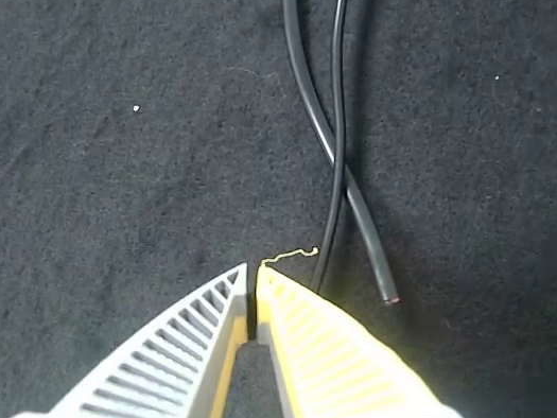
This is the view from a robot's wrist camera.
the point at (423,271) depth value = 0.142 metres
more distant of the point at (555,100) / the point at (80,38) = The point at (80,38)
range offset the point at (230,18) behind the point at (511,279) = 0.030 metres
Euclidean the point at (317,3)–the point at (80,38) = 0.091 metres
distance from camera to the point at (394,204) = 0.145 metres
